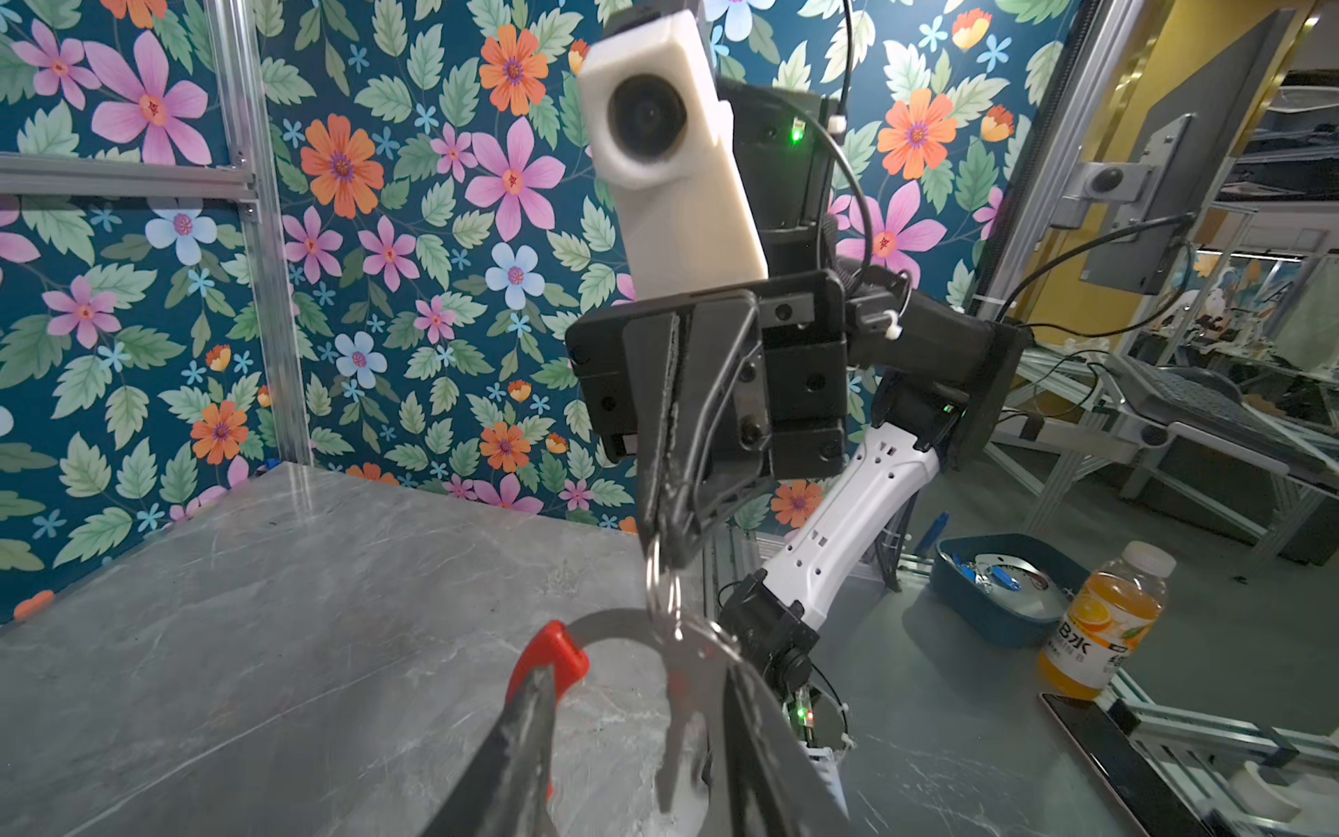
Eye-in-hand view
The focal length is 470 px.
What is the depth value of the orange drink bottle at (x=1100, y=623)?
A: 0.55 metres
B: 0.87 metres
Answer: A
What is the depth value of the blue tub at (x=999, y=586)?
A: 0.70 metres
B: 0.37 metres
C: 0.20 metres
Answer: A
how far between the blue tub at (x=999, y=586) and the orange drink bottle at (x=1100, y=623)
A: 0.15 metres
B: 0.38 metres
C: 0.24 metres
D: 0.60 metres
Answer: A
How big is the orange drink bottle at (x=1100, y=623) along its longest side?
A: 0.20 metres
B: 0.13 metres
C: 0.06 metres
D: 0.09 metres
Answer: A
